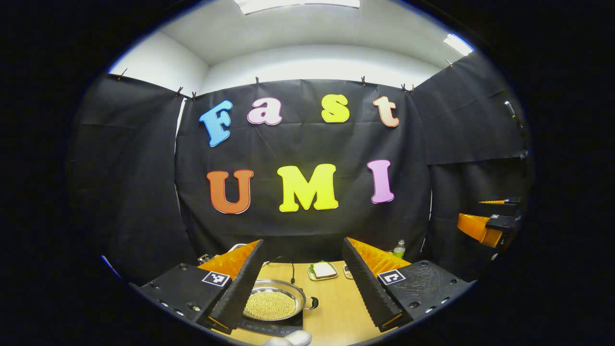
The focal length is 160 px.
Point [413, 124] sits 89.4 cm from the camera.
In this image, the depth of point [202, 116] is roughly 83.3 cm.
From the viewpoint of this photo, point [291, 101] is 88.9 cm away.
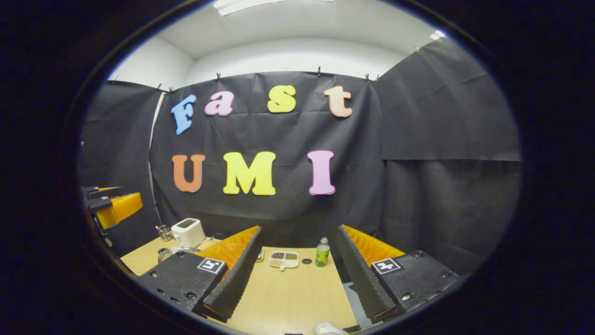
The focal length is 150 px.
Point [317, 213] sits 93.1 cm from the camera.
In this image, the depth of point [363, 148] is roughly 91.1 cm.
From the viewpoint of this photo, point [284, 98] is 92.3 cm away.
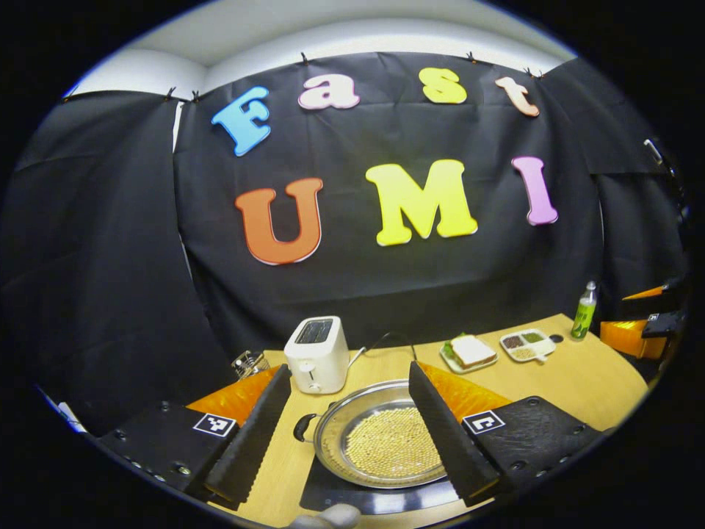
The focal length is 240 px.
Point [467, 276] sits 71.6 cm from the camera.
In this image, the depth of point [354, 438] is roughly 29.9 cm.
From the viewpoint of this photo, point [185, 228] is 71.7 cm away.
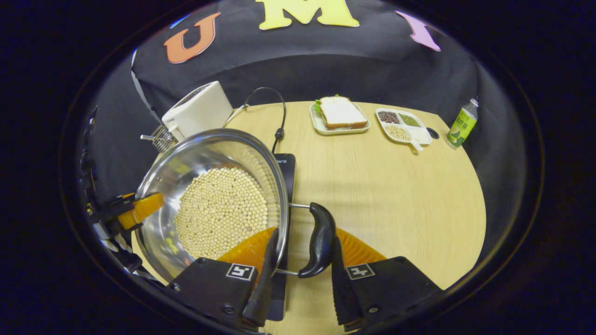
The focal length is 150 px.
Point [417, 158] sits 28.5 cm from the camera.
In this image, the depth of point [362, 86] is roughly 47.3 cm.
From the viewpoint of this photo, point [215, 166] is 23.5 cm away.
